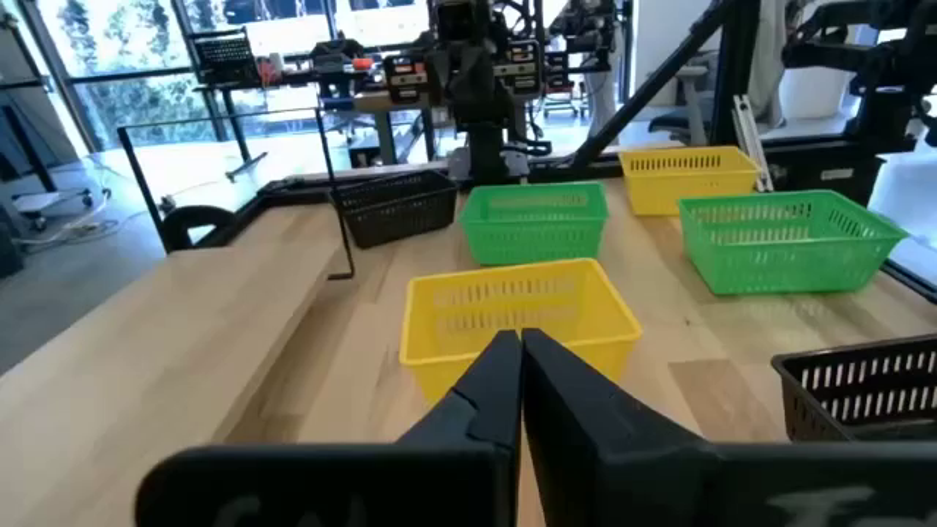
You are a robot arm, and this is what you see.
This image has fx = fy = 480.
Operator: Tell me whether the green basket @ (838, 242) or the yellow basket @ (558, 297) is closer to the end effector's fingertips.
a) the yellow basket
b) the green basket
Robot: a
Operator: what depth is the black basket @ (860, 388) at
a) 0.274 m
b) 0.145 m
Robot: a
Operator: What's the image-vertical offset of the black basket @ (860, 388) from the gripper's line in the wrist camera?
a) up by 0.105 m
b) down by 0.105 m
Robot: b
Operator: Before grasping the black basket @ (860, 388), should you move the gripper right?
a) No
b) Yes
Robot: b
